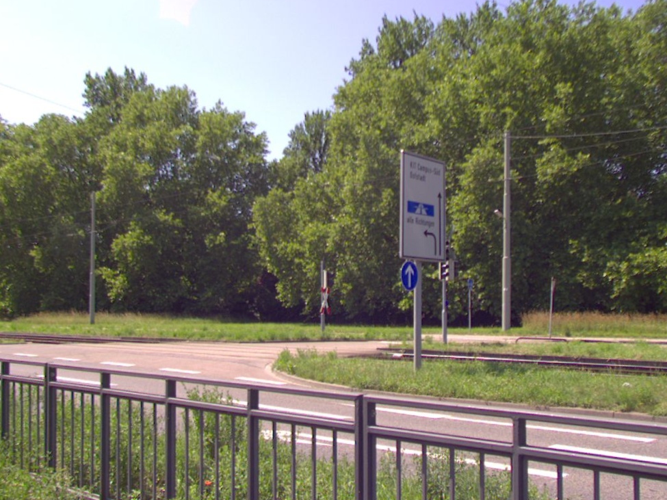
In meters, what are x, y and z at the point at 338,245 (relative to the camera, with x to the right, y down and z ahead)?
(0.38, -0.27, 51.40)

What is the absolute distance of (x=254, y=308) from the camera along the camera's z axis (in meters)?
68.8

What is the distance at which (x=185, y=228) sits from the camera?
6447 cm

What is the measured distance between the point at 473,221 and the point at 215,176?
108 ft

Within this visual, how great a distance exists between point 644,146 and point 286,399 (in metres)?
39.3

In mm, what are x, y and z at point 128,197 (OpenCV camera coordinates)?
(-19531, -4839, 64994)

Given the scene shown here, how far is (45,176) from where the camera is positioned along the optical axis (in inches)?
2587

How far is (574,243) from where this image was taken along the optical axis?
4096 centimetres

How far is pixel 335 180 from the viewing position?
55500 mm

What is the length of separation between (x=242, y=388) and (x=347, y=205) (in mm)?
35779

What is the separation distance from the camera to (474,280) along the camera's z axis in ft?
144

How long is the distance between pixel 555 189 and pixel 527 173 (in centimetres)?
236

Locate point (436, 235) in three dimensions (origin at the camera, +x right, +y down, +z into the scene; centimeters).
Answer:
(215, -29, 1440)

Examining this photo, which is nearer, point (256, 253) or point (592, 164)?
point (592, 164)

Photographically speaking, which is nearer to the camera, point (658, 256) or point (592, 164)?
point (658, 256)

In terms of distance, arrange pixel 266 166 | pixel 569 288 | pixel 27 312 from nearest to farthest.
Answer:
pixel 569 288
pixel 27 312
pixel 266 166

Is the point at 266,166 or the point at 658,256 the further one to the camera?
the point at 266,166

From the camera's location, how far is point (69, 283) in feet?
217

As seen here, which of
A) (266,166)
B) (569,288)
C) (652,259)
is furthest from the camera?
(266,166)

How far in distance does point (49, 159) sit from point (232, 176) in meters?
18.6

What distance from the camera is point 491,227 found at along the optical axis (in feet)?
140

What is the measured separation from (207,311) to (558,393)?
56112mm

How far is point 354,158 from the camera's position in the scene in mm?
49345
